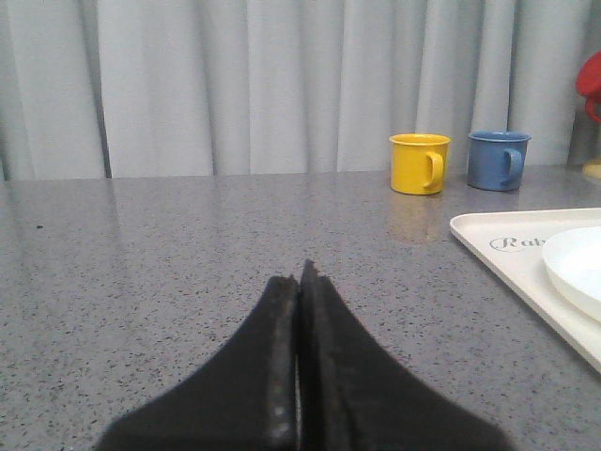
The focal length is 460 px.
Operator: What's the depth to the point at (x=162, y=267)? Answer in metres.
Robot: Looks like 0.397 m.
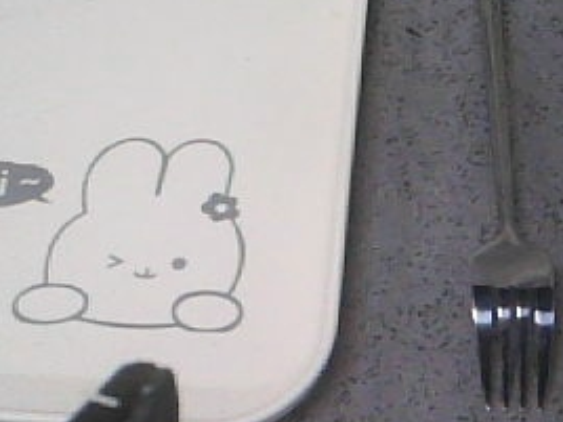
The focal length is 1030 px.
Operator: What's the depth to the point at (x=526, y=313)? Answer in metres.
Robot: Looks like 0.297 m.
